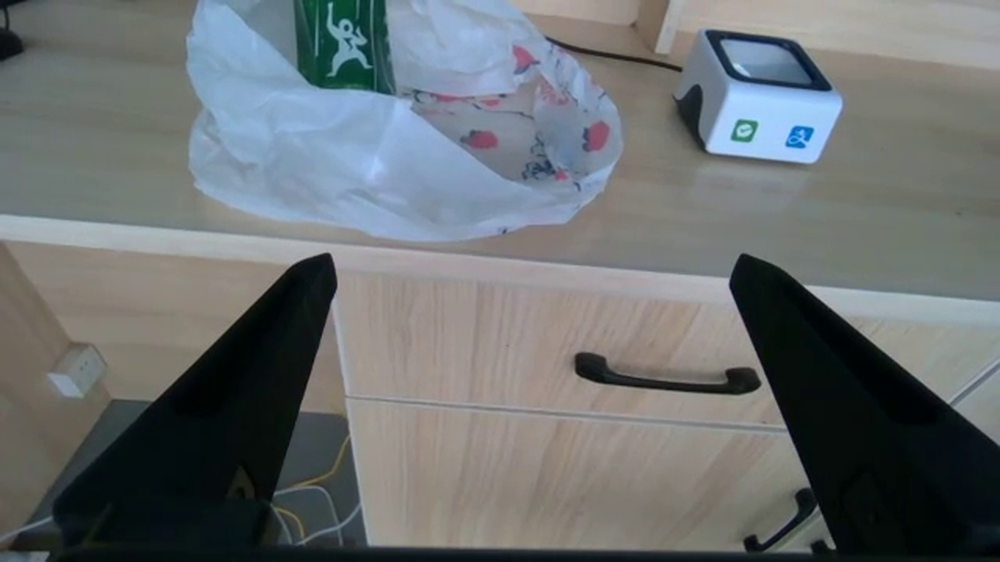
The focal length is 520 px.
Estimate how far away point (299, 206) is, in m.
0.26
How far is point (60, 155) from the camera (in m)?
0.32
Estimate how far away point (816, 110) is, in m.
0.38
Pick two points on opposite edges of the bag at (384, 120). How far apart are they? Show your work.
Physical span: about 27.5 cm
Edges: (197, 120), (619, 120)
Apparent span = 619 - 197 = 422 px
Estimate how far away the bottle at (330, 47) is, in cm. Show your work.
Physical span: about 5.8 cm
Edges: (297, 47), (388, 47)
Apparent span = 388 - 297 = 91 px
Depth = focal length * physical span / apparent span = 520 * 5.8 / 91 = 33.1 cm
